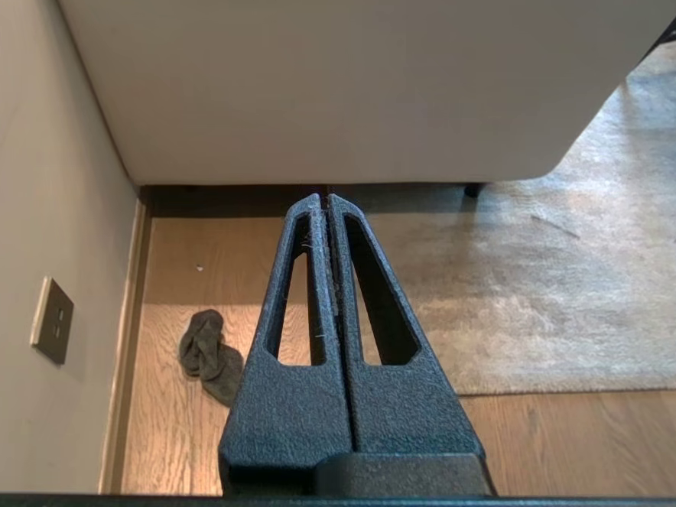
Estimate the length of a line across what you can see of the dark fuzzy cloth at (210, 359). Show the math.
Actual size: about 10.1 cm
Opposite edges: (186, 372), (234, 348)
Apparent size = sqrt((234 - 186)^2 + (372 - 348)^2) = 54 px
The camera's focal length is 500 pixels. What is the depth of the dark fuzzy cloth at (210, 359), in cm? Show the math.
Distance from the camera = focal length * actual size / apparent size = 500 * 10.1 / 54 = 93.5 cm
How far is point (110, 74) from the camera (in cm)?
72.9
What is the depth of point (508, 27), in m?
0.685
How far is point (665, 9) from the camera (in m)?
0.669
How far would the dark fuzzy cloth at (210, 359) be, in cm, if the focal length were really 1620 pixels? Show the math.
Distance from the camera = focal length * actual size / apparent size = 1620 * 10.1 / 54 = 303.0 cm
